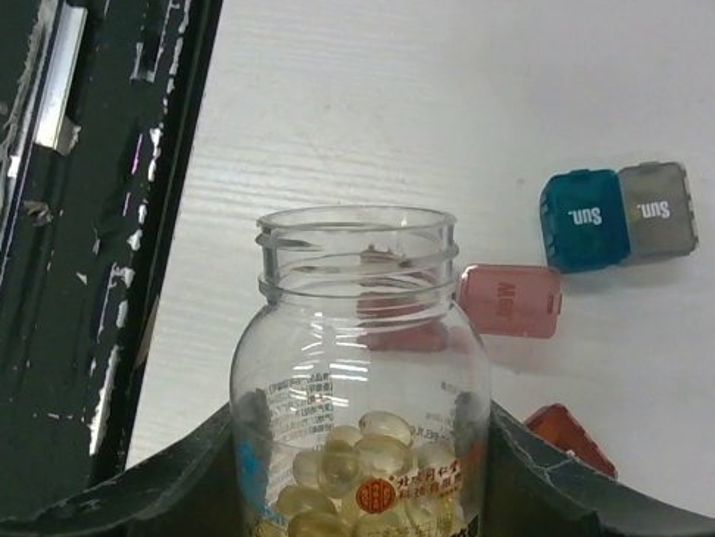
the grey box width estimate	2.7 centimetres
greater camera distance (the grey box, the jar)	the grey box
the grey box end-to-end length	4.1 centimetres
